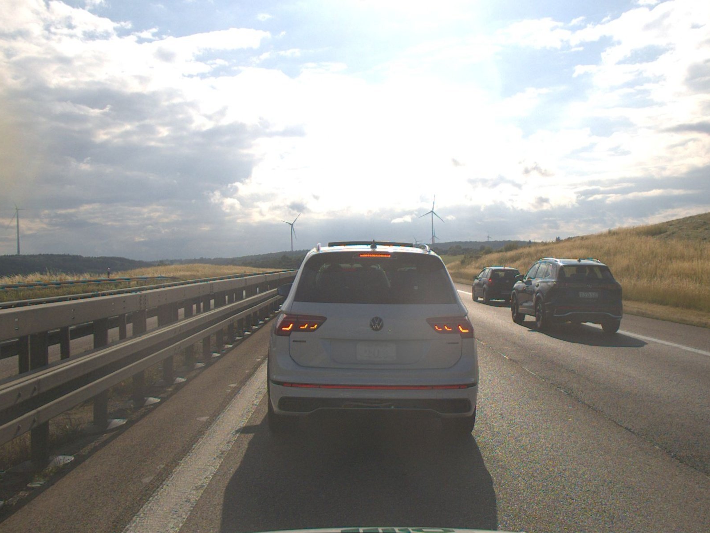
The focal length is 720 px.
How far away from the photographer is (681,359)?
11.8 meters

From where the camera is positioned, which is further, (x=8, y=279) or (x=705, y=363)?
(x=8, y=279)

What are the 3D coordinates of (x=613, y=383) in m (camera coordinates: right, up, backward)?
(3.31, -1.43, -9.16)

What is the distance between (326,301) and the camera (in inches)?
218

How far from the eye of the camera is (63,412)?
199 inches

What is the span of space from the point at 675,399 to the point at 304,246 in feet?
16.7

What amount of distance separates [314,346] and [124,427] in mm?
2598

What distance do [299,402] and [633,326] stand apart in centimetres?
1480

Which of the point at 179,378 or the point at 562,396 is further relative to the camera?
the point at 179,378

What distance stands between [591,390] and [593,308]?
7555 millimetres

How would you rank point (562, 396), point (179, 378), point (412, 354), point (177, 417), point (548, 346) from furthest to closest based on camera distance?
point (548, 346) > point (179, 378) > point (562, 396) > point (177, 417) > point (412, 354)

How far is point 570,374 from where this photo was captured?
394 inches

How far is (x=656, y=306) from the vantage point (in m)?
27.5

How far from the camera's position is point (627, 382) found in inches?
366

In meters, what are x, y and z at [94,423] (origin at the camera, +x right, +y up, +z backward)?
(-2.74, -1.57, -7.55)

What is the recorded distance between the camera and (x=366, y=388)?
215 inches

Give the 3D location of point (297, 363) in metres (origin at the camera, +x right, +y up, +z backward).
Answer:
(-0.45, -0.72, -5.61)

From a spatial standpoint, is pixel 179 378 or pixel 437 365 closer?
pixel 437 365

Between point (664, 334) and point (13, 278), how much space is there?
104 ft

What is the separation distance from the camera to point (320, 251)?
20.0 feet

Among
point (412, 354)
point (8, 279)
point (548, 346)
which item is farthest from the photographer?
point (8, 279)

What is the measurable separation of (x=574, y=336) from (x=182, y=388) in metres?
9.29

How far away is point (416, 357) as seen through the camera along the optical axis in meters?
5.76
